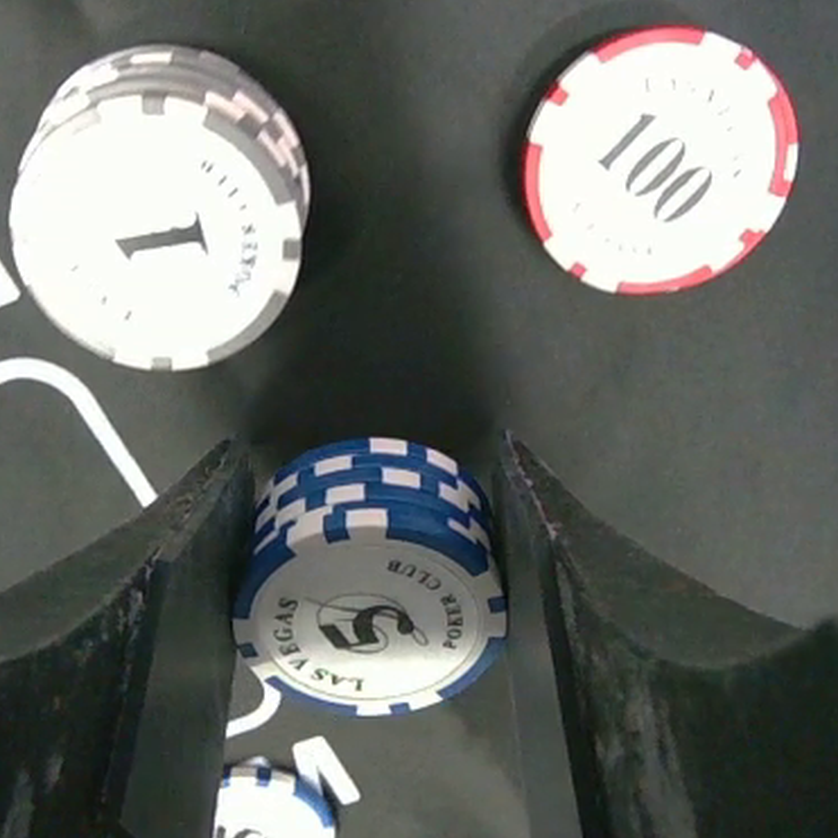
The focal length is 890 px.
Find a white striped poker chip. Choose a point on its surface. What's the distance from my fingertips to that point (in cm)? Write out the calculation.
Where the fingertips would meet: at (374, 463), depth ≈ 14.9 cm
White striped poker chip: at (662, 138), depth ≈ 13.0 cm
Forward = object depth − fingertip depth = 13.0 − 14.9 = -1.9 cm
Right of the fingertips ≈ 4.3 cm
Down from the fingertips ≈ -5.0 cm
Distance = √(forward² + right² + down²) = √((-1.9)² + 4.3² + (-5.0)²) = 6.9 cm
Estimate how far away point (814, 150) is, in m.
0.142
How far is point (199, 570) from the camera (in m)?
0.112
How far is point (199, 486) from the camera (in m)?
0.123
